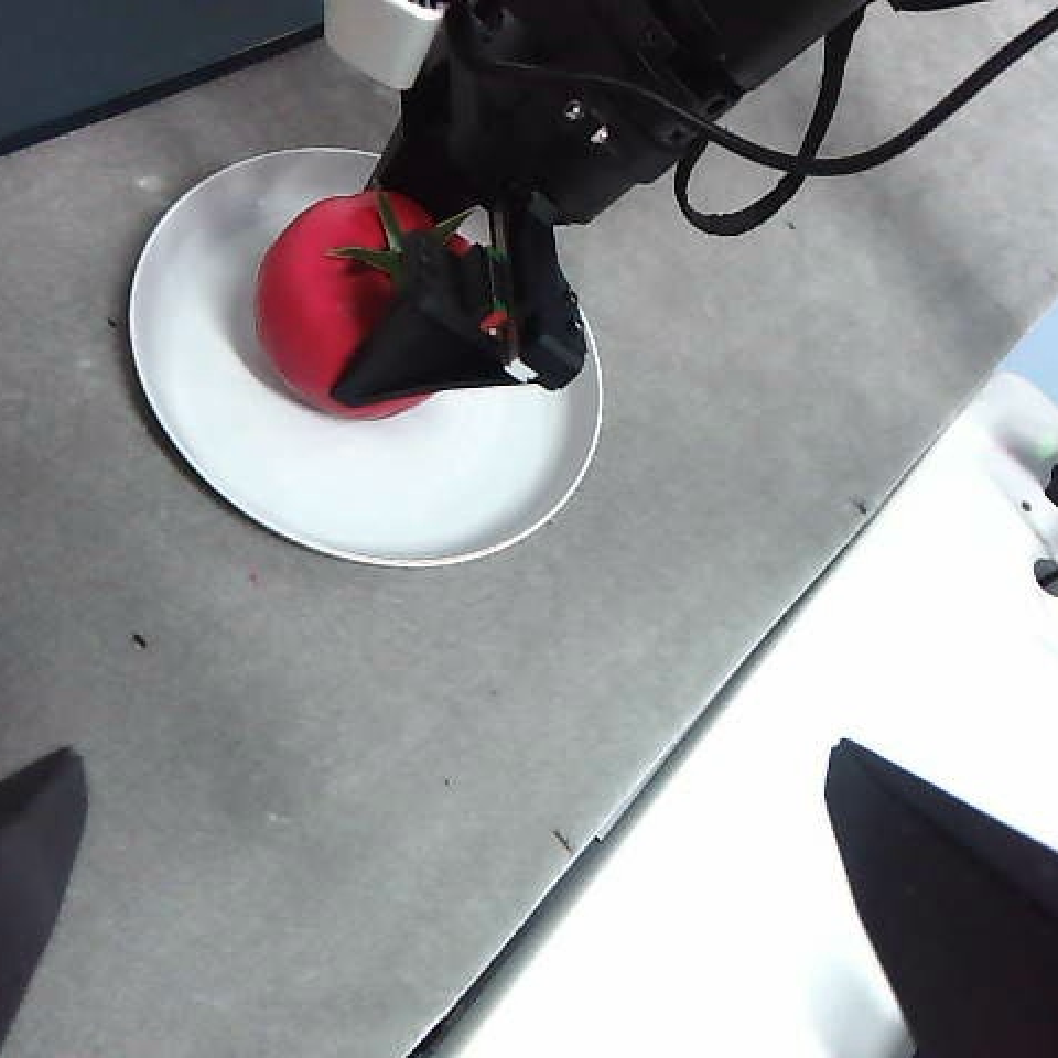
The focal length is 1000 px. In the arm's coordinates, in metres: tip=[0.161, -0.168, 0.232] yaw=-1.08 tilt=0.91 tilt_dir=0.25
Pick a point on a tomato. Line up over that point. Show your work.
Tomato: pixel (316, 298)
Going straight down, the gripper lands at: (263, 967)
Error right in the image ≈ -0.009 m, ignoring height (the point only appears right of the landing spot because of the viewpoint)
Error up in the image ≈ 0.198 m
Image right, in the arm's axes = (cos(yaw), sin(yaw)) = (cos(-1.08), sin(-1.08)) = (0.471, -0.882)
Image up, in the arm's axes = (-sin(yaw), cos(yaw)) = (0.882, 0.471)
Move = error right × image right + error up × image up = -0.009 × (0.471, -0.882) + 0.198 × (0.882, 0.471) = (0.170, 0.101) m
Goal = tip + move = (0.161, -0.168) + (0.170, 0.101) = (0.331, -0.067) m
Length of the move = √(0.170² + 0.101²) = 0.198 m
Lined up already (within 0.02 m)? 0.198 ≥ 0.02, so no
